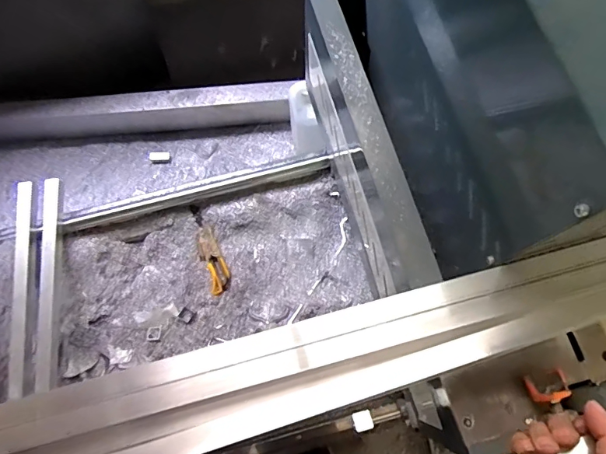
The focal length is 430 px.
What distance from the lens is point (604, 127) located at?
312 millimetres

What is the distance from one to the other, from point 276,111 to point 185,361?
1211 mm

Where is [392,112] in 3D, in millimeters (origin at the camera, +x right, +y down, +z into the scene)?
(170, -218, 825)

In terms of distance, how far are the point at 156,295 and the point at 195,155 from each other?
789 mm

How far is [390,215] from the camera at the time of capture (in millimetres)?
579

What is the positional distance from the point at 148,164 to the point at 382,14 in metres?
1.059

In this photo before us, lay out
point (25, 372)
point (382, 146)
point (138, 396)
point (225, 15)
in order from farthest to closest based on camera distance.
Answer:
point (225, 15)
point (25, 372)
point (382, 146)
point (138, 396)

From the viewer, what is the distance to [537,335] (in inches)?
17.86

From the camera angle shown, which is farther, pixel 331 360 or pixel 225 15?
pixel 225 15

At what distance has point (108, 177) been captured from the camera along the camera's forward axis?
59.51 inches

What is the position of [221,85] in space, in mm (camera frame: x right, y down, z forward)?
(-286, -498, 1525)

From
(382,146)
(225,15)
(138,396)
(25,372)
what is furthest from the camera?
(225,15)

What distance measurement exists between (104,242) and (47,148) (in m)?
0.769

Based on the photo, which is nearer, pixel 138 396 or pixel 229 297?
pixel 138 396

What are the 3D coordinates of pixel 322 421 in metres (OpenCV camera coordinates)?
(0.036, 0.357, 0.796)

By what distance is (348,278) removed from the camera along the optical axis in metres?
0.912

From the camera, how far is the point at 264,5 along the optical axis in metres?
1.393

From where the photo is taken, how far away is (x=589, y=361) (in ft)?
1.666

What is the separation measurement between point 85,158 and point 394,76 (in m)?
1.167

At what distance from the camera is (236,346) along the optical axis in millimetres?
471

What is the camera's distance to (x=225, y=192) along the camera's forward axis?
91.6cm

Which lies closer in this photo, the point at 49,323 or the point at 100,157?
the point at 49,323

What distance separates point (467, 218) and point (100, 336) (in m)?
0.735
